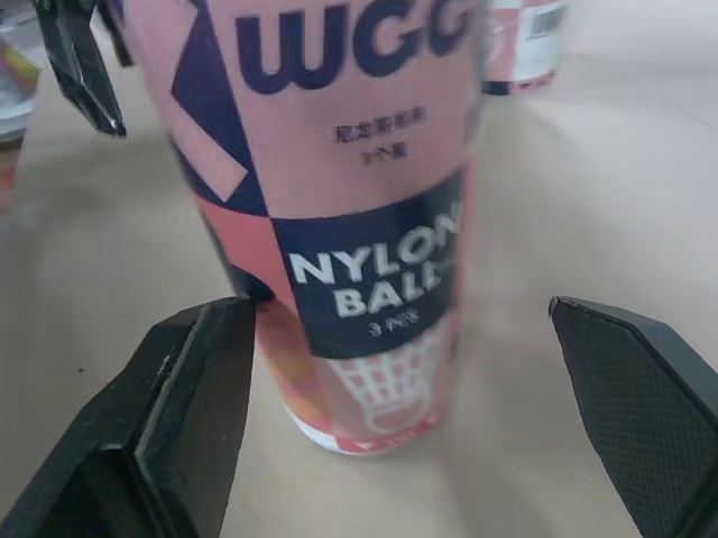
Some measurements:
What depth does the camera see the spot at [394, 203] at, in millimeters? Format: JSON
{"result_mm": 76}
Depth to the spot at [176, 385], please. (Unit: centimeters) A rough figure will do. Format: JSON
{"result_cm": 6}
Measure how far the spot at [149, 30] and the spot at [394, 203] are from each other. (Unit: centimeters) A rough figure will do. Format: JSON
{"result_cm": 5}
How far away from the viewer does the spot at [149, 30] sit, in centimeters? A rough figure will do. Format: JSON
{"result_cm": 6}
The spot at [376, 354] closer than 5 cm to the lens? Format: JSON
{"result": false}
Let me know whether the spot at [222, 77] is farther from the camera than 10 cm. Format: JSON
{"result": false}
